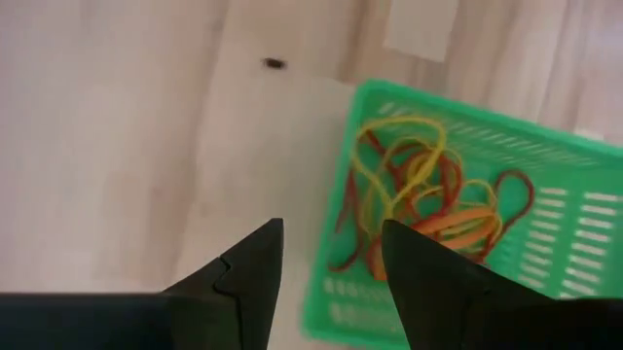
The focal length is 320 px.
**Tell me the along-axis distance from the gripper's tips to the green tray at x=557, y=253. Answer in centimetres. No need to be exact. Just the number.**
6

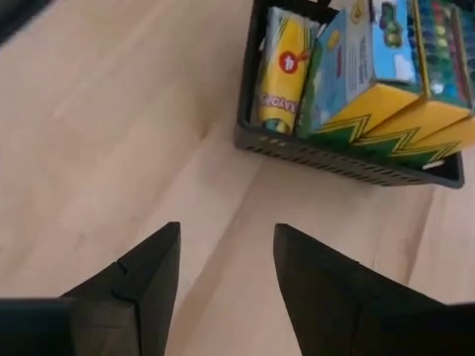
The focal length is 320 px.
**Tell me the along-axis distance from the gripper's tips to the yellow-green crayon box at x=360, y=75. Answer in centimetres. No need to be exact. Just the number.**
8

